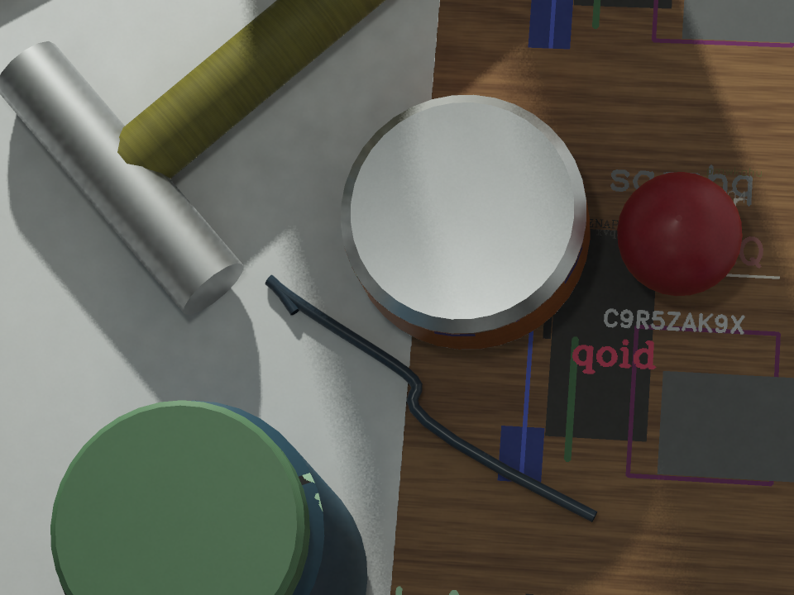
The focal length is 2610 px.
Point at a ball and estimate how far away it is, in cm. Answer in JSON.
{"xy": [679, 234], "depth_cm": 87.4}
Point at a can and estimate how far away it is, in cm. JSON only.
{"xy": [466, 221], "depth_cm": 89.0}
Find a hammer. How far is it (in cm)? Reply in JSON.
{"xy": [170, 135], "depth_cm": 92.1}
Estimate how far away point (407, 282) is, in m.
0.888
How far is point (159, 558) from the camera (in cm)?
77.8
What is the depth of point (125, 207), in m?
0.916
